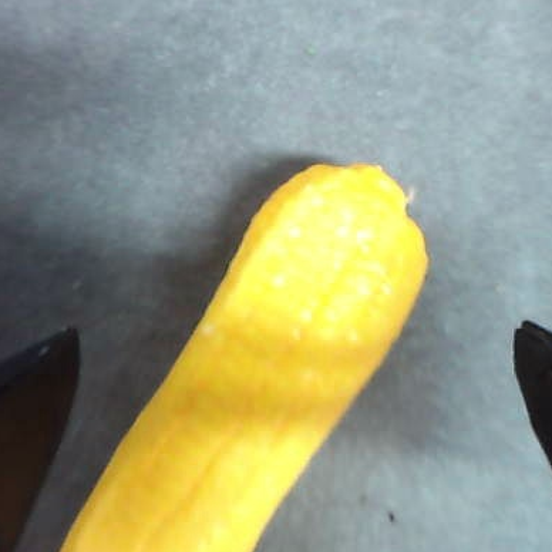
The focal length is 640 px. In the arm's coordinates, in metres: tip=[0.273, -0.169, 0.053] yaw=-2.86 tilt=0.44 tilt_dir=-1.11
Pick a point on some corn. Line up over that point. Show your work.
Corn: pixel (276, 387)
Going straight down, the gripper lands at: (299, 345)
Gap right in the picture: about -0.004 m
Gap up in the picture: about -0.008 m
Picture right, in the arm's axes = (cos(yaw), sin(yaw)) = (cos(-2.86), sin(-2.86)) = (-0.961, -0.278)
Picture up, in the arm's axes = (-sin(yaw), cos(yaw)) = (0.278, -0.961)
Move = gap right * picture right + gap up * picture up = -0.004 * (-0.961, -0.278) + (-0.008) * (0.278, -0.961) = (0.002, 0.009) m
New position = tip + move = (0.273, -0.169) + (0.002, 0.009) = (0.275, -0.160) m
Distance to move = sqrt(0.002^2 + 0.009^2) = 0.009 m
Lined up to begin with (within 0.02 m)? 0.009 < 0.02, so yes
